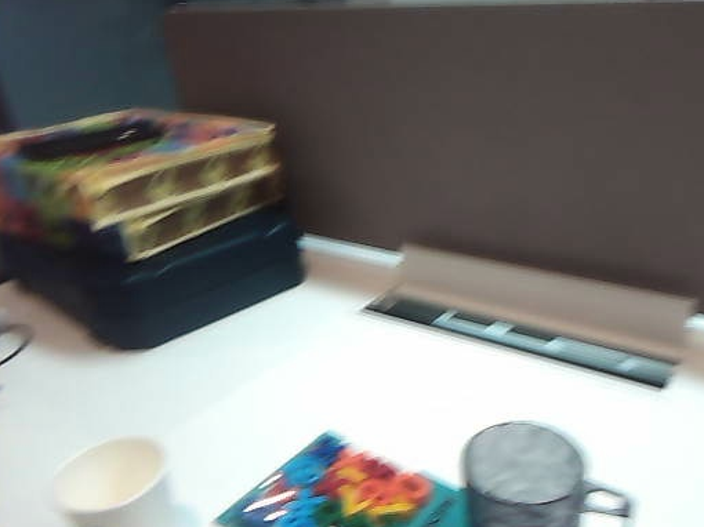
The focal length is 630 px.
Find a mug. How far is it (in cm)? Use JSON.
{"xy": [529, 490], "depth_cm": 36.8}
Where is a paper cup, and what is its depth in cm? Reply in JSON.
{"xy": [112, 490], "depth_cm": 44.9}
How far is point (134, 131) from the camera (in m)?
0.820
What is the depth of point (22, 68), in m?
2.749
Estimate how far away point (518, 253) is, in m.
0.771
